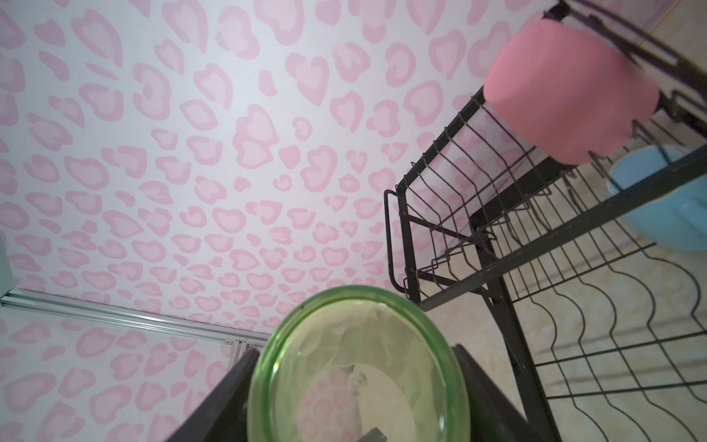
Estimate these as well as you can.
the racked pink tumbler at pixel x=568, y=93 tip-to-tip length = 11.6cm
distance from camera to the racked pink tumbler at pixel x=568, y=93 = 18.0cm
